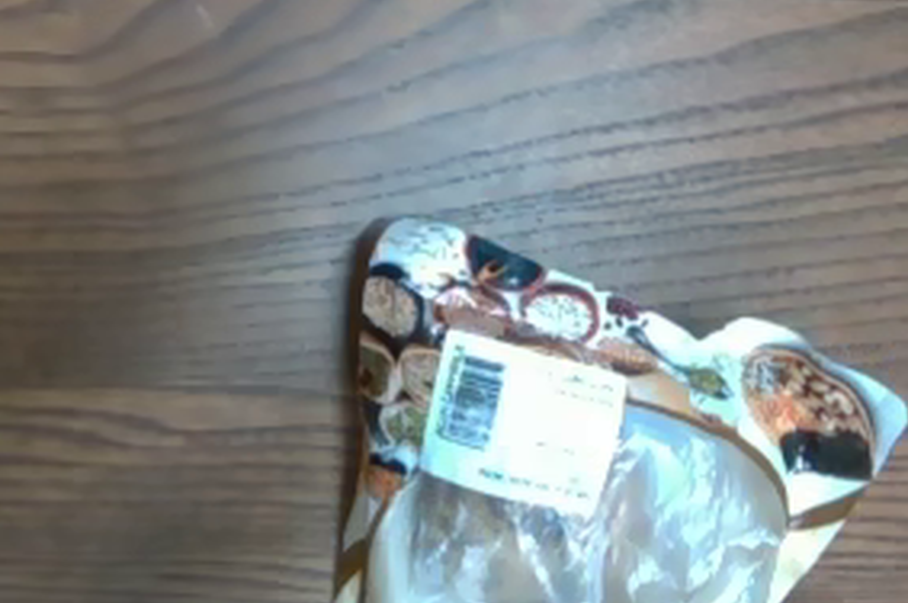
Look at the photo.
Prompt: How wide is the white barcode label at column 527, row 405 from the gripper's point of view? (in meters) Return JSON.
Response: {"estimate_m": 0.048}

